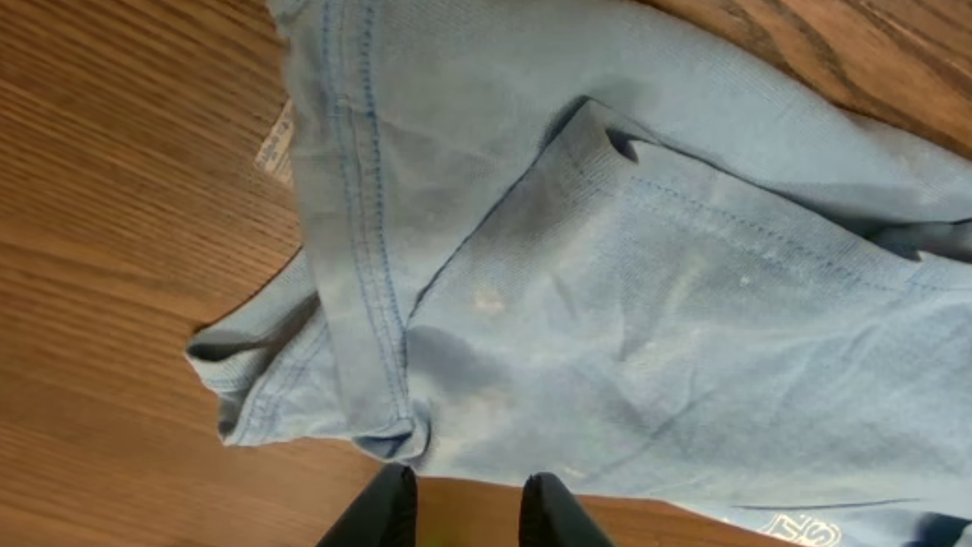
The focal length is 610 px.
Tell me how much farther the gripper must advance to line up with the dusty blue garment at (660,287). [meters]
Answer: 0.074 meters
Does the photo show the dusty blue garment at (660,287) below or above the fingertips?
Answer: Above
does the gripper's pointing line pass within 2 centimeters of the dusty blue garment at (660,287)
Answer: No
